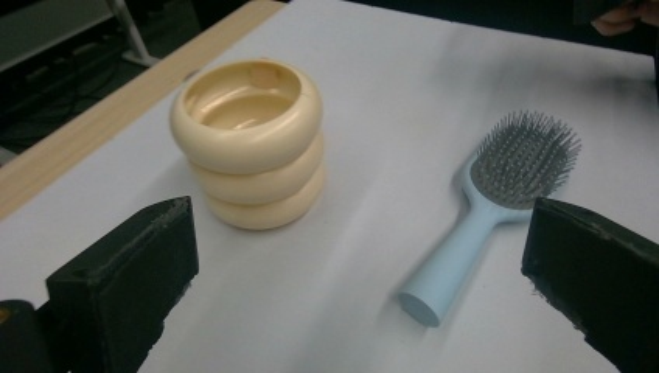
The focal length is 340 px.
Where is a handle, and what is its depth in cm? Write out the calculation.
Position in the image: (429, 291)
Edges: (433, 252), (468, 272)
Size in the image = √((468 − 433)² + (272 − 252)²) = 40 px
Actual size ≈ 2.7 cm
Depth = focal length × actual size ÷ size in the image = 340 × 2.7 ÷ 40 = 23.0 cm
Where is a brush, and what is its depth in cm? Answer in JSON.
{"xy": [515, 171], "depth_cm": 26.4}
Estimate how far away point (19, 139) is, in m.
1.361
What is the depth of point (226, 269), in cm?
25.1
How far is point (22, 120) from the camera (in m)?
1.433
